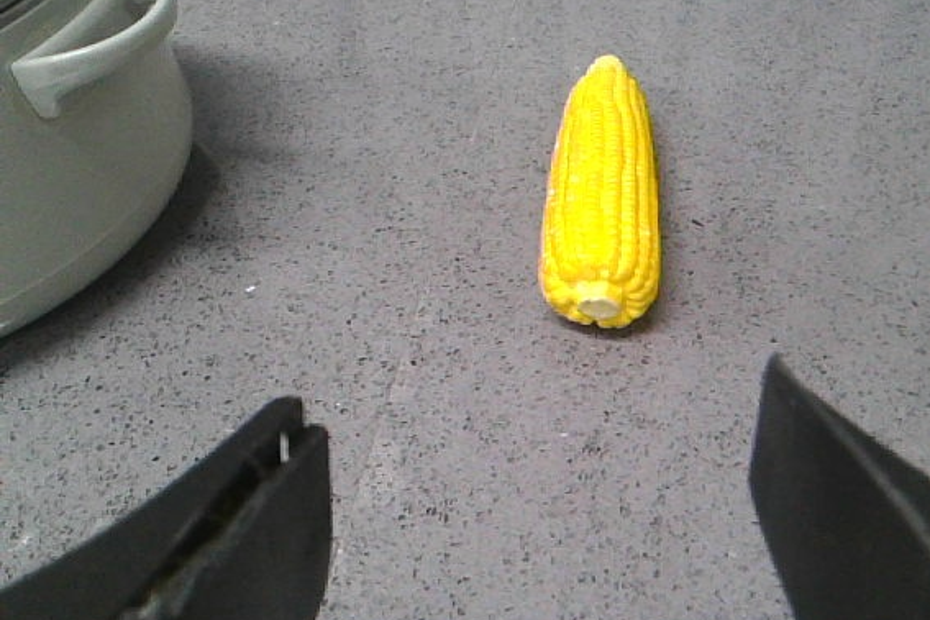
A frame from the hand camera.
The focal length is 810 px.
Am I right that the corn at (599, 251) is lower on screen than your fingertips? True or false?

False

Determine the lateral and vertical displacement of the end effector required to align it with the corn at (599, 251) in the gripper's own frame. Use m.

Right: 0.028 meters, then down: 0.052 meters

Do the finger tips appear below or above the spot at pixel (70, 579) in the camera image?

Above

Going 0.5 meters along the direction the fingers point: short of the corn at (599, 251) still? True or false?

False

